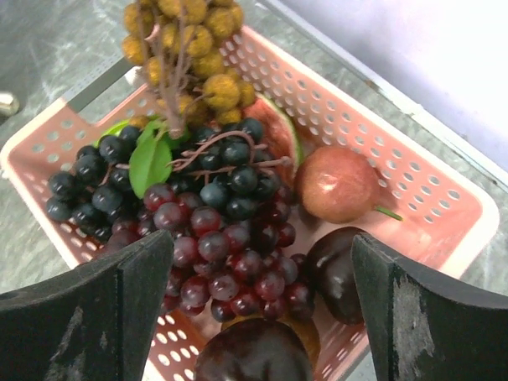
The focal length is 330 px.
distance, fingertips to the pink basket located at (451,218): 0.145 m
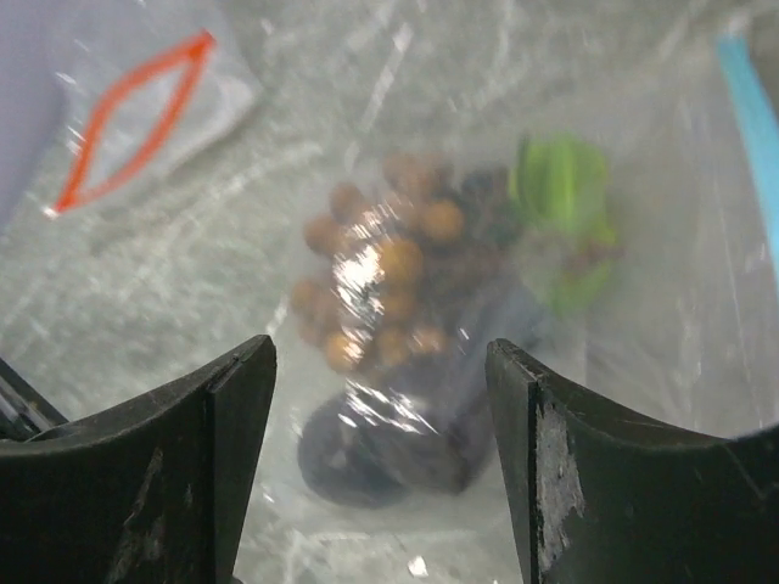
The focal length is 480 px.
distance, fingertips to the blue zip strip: 0.195 m
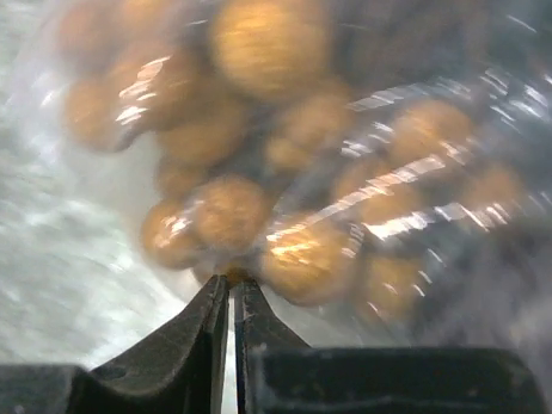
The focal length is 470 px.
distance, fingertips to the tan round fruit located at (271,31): 0.078 m
